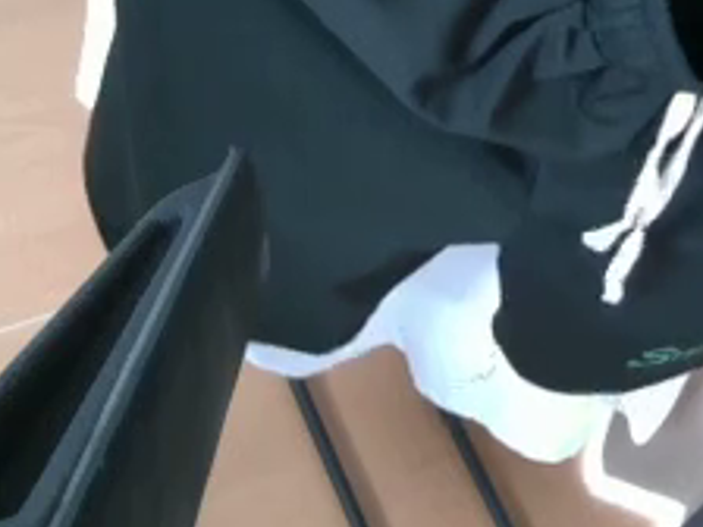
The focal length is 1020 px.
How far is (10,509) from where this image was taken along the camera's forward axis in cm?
12.0

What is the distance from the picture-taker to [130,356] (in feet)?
0.417

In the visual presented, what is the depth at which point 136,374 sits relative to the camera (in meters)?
0.125

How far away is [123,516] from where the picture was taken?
0.118 meters

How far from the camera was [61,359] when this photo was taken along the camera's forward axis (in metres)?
0.129

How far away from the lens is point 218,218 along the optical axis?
0.501 ft

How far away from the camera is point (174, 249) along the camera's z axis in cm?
14.5
